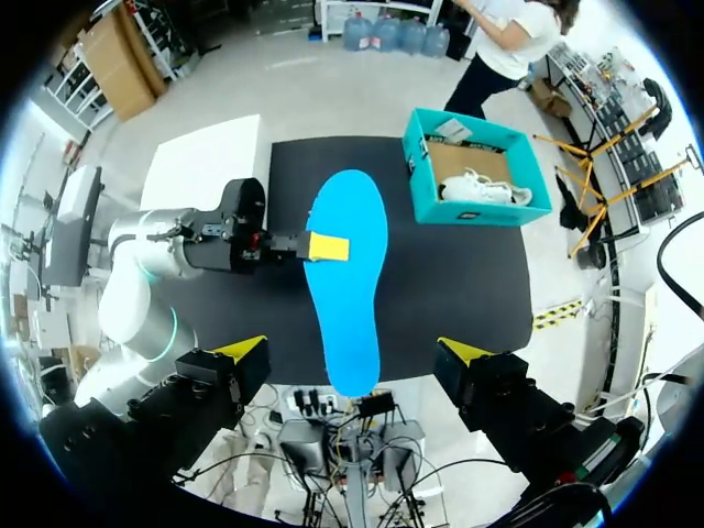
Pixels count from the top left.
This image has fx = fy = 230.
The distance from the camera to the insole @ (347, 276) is 237 millimetres.
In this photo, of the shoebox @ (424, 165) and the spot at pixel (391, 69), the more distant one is the spot at pixel (391, 69).
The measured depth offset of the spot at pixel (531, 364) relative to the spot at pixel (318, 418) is 231 millimetres.
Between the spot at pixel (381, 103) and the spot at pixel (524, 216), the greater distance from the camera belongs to the spot at pixel (381, 103).
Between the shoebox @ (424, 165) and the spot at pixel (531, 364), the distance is 1816 millimetres.
